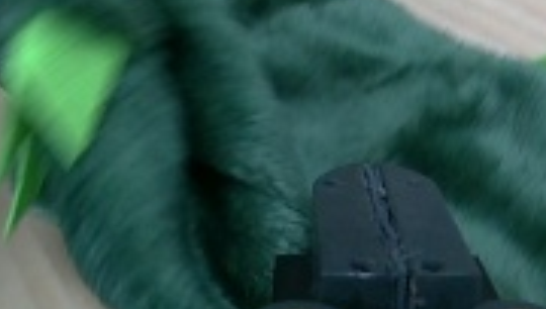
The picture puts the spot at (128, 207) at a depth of 117 millimeters.
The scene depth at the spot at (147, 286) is 109 millimeters.
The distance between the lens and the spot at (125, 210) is 117 millimeters.
